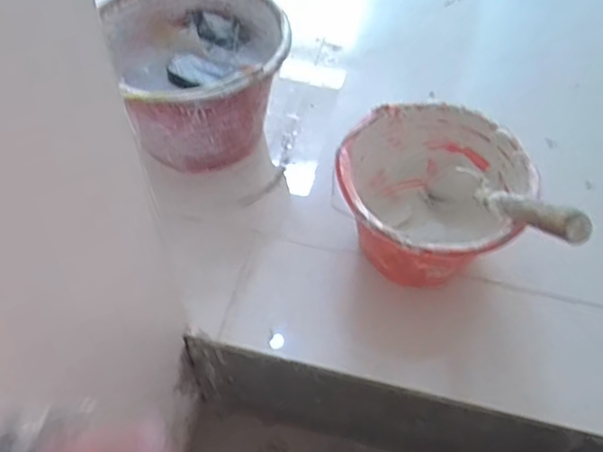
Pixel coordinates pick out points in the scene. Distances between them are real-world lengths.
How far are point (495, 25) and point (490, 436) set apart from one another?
89.1 centimetres

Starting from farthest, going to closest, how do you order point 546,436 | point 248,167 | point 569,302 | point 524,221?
point 248,167 → point 569,302 → point 546,436 → point 524,221

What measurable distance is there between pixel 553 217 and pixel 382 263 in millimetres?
235

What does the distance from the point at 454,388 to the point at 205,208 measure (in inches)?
18.13

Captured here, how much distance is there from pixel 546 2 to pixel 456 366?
0.761 metres

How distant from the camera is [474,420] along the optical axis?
0.729m

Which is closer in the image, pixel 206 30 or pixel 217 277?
pixel 217 277

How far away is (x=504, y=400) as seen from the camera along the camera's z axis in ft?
2.811

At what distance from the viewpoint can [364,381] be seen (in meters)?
0.724

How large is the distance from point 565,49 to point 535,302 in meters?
0.552

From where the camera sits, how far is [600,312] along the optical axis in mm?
797

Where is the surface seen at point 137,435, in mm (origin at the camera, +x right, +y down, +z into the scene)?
(-91, 116, 320)

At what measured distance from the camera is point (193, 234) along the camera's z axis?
2.668ft

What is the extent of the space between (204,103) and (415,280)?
352 mm

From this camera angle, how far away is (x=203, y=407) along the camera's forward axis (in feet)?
2.967

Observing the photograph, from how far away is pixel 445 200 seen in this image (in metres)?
0.847

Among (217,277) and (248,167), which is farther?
(248,167)

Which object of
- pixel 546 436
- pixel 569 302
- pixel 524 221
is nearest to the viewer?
pixel 524 221

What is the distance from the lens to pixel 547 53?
114.2cm

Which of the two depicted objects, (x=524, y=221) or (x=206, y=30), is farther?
(x=206, y=30)

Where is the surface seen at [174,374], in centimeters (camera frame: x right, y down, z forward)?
(-16.6, 19.3, 75.4)

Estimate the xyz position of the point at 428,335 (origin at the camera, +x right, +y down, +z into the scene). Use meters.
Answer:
(0.191, 0.164, 0.869)

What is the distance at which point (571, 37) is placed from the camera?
42.14 inches
